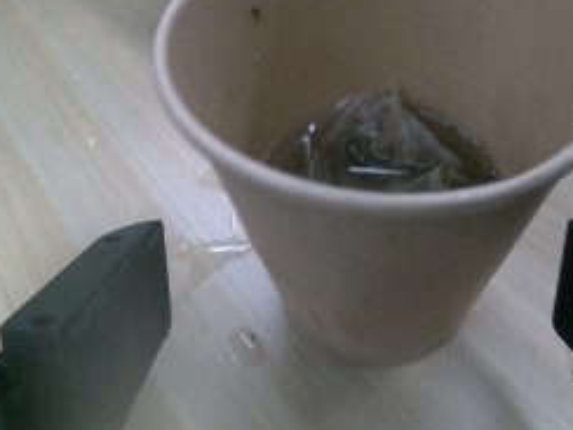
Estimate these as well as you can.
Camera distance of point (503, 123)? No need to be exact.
109 millimetres.
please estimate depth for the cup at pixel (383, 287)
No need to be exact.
81 millimetres.
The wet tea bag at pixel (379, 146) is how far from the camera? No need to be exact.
122 millimetres.
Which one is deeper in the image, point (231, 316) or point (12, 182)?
Point (12, 182).
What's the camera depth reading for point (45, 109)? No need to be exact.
206 millimetres.
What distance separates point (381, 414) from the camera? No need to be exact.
121 millimetres.
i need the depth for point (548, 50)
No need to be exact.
93 millimetres.
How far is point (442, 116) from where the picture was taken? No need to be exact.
123 millimetres.
